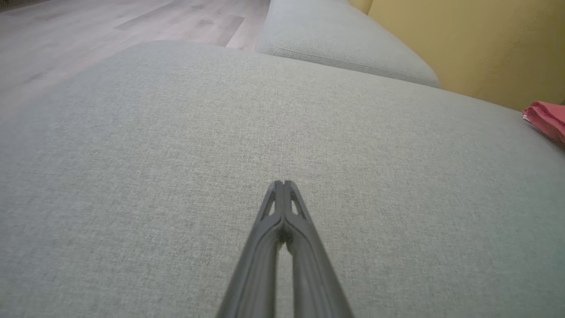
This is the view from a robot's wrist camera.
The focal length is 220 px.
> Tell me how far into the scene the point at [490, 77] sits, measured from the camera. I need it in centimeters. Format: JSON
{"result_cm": 55.5}
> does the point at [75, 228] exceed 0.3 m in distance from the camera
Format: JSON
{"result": false}
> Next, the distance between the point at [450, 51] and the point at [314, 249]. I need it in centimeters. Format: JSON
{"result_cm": 88.9}
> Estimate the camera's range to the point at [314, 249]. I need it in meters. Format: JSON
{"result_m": 0.067}
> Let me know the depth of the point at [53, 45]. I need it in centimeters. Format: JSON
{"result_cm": 105.7}
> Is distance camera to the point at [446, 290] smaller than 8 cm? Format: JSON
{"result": false}
